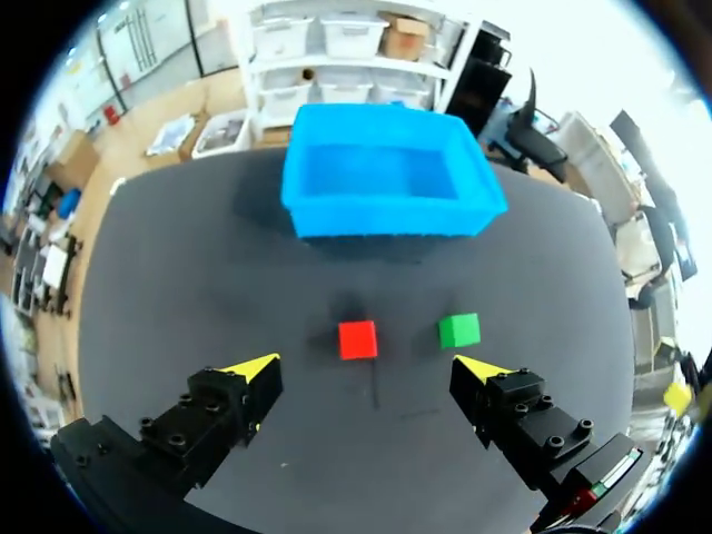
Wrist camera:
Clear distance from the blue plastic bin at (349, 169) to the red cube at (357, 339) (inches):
3.6 in
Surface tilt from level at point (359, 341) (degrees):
1 deg
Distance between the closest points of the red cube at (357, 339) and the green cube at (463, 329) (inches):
2.8 in
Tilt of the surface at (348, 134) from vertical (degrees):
5 deg
